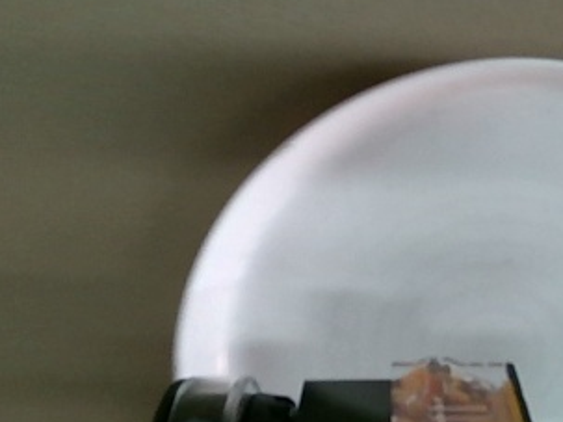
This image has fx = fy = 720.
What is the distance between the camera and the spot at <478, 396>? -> roughly 13.3 cm
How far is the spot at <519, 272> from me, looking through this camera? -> roughly 20.7 cm
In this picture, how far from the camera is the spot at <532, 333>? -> roughly 21.1 cm
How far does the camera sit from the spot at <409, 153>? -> roughly 19.9 cm
